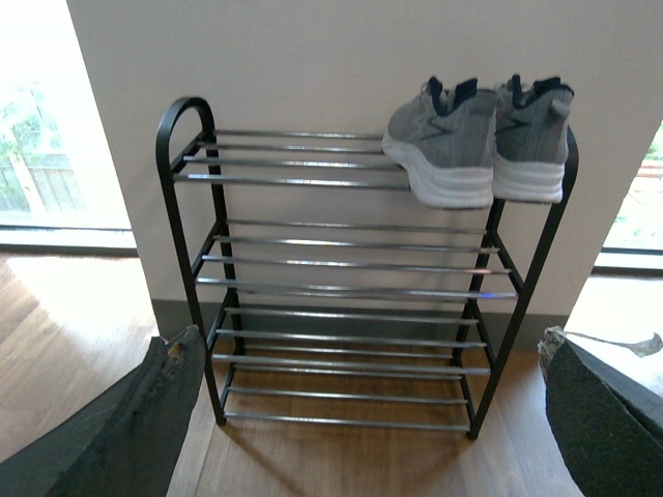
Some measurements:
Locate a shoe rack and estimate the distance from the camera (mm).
(184, 243), 452 mm
